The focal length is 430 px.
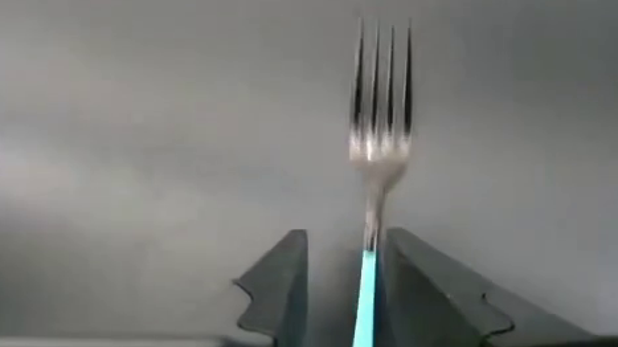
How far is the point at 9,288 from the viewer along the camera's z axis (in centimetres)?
17.9

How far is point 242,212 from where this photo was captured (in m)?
0.164

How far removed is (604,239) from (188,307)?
145 millimetres

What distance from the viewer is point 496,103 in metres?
0.153

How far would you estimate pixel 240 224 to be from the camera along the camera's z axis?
0.163 metres

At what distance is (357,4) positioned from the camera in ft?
0.565

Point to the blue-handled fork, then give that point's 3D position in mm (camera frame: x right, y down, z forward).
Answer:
[375, 143], at (24, -11, 159)

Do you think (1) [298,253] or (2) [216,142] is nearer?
(1) [298,253]

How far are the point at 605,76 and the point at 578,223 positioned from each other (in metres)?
0.052

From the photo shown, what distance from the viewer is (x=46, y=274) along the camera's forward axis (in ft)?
0.580

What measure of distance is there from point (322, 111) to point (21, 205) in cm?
13.9

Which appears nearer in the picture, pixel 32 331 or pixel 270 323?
pixel 270 323

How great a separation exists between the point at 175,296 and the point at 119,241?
3.4 centimetres

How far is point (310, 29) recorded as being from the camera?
174mm

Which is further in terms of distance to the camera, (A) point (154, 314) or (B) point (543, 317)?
(A) point (154, 314)

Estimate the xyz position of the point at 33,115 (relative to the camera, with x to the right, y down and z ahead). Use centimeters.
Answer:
(-12.8, -2.7, 19.5)

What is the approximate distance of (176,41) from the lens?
0.187 m

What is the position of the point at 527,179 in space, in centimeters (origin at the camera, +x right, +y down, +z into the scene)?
(7.4, 0.2, 14.5)
